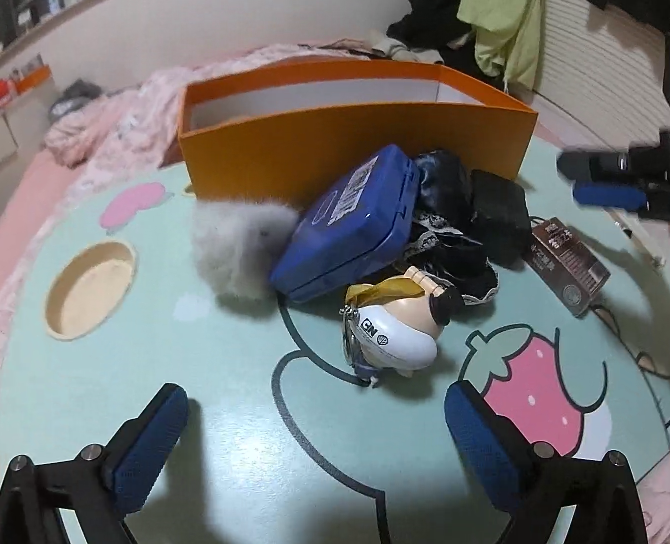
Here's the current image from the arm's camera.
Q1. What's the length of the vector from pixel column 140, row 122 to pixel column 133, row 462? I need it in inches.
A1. Approx. 26.6 inches

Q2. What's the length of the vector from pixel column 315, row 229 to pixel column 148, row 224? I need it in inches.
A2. Approx. 5.1 inches

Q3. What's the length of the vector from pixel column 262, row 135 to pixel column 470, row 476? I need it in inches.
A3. Approx. 6.6 inches

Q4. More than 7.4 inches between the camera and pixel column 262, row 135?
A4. No

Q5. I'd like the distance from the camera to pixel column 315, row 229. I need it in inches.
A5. Approx. 4.7 inches

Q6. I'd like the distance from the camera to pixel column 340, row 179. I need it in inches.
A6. Approx. 5.8 inches

